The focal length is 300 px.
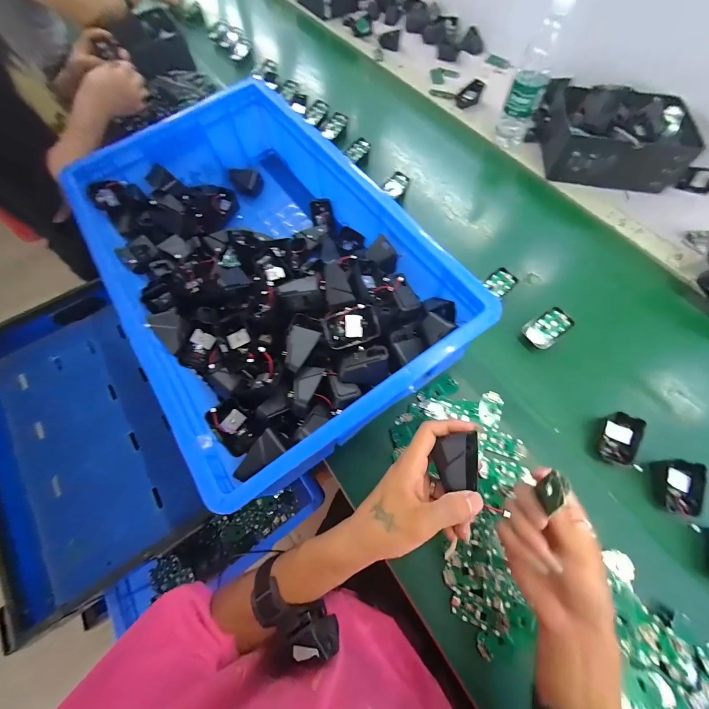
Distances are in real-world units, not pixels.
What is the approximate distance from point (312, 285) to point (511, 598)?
0.470 m

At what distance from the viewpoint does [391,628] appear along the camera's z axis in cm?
43.6

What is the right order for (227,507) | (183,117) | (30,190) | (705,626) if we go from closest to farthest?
(227,507) < (705,626) < (183,117) < (30,190)

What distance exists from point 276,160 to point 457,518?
0.758 meters

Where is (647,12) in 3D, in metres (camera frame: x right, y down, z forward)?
(0.630, -0.736, 0.645)

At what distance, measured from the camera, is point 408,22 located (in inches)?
37.20

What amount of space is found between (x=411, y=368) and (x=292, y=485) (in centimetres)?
50.5

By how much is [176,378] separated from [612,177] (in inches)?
34.73

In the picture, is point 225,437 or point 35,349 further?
point 35,349

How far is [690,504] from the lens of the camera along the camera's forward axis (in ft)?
1.271

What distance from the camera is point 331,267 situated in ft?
1.382

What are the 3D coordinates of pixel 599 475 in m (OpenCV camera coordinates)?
(0.367, 0.182, 0.450)

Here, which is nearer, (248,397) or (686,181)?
(248,397)

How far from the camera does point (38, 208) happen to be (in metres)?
0.682

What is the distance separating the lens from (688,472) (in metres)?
0.390

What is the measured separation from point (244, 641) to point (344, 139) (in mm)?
938

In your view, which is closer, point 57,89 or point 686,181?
point 686,181

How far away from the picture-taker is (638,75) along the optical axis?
2.297 feet

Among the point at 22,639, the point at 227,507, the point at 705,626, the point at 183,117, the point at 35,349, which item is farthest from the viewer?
the point at 35,349

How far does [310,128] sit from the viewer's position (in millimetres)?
493

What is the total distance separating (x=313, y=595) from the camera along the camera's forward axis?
0.969 ft

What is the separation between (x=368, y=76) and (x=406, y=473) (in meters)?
1.057

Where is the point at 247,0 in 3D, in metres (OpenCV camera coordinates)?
(-0.507, -1.681, 1.423)
